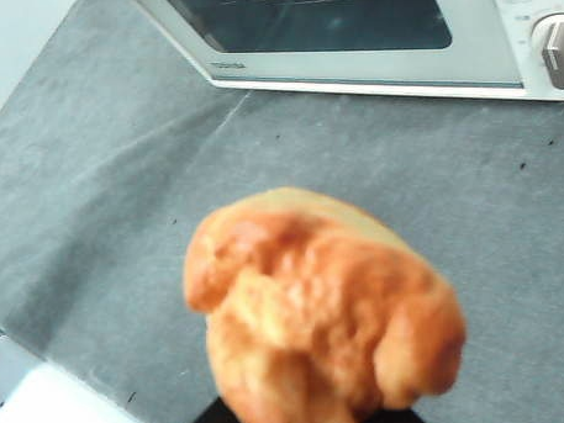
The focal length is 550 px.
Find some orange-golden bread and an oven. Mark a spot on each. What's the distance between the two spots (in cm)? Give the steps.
Orange-golden bread: pixel (314, 327), depth ≈ 8.3 cm
Oven: pixel (394, 1), depth ≈ 33.6 cm
Difference across the image ≈ 16.2 cm
Depth difference = 33.6 - 8.3 = 25.3 cm
Distance = √(difference across the image² + depth difference²) = √(16.2² + 25.3²) = 30.0 cm
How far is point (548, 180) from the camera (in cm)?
34.3
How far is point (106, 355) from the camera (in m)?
0.470
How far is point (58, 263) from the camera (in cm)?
56.9
